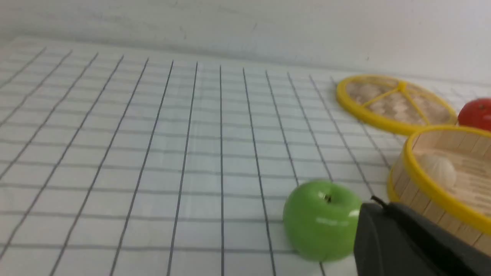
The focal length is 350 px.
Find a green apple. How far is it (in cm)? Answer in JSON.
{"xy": [320, 220], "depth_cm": 30.2}
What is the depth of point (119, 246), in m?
0.321
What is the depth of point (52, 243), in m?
0.313
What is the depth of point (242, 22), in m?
0.700
